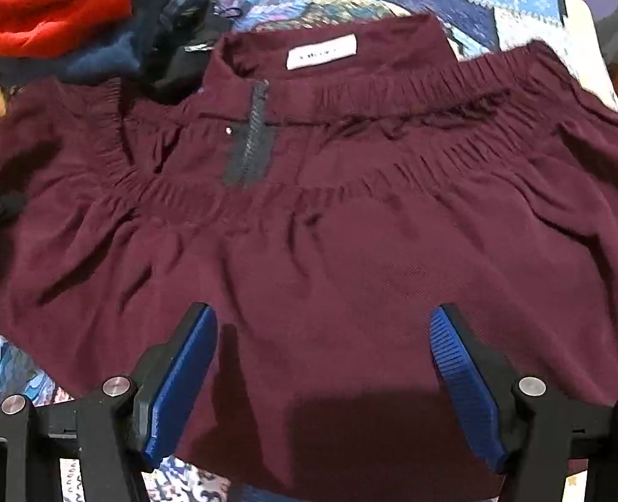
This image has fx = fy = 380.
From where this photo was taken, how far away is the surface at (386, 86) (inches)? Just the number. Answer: 8.3
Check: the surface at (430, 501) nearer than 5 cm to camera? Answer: no
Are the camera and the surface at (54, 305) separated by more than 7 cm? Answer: yes
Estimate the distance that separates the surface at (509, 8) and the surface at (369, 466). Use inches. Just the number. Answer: 22.5
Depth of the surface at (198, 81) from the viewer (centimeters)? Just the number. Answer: 35.6
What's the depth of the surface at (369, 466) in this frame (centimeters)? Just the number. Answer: 11.9
